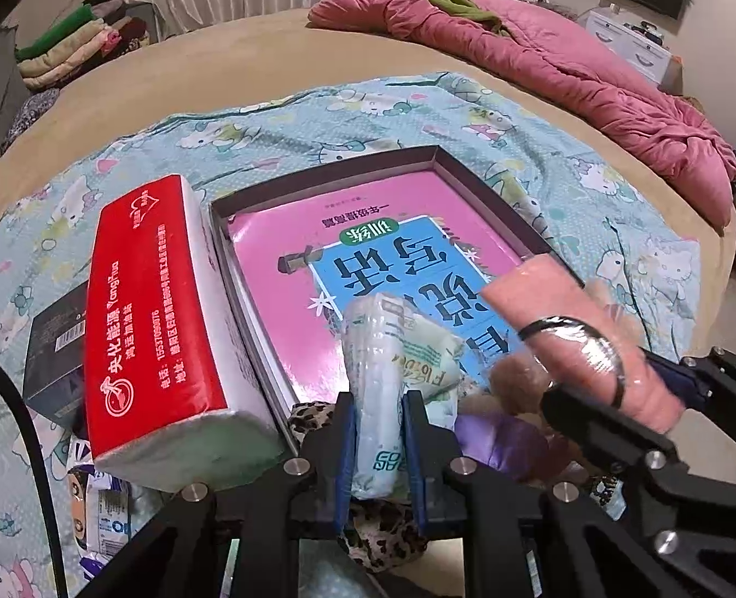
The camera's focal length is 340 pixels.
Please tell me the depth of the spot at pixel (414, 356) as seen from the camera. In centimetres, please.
About 13.1 centimetres.

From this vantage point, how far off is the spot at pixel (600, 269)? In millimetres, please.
About 268 millimetres.

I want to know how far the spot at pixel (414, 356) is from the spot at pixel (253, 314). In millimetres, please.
About 129 millimetres.

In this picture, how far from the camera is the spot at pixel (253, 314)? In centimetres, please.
About 21.7 centimetres.

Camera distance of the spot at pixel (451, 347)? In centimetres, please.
About 14.4 centimetres.

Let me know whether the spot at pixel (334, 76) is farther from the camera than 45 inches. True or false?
False.

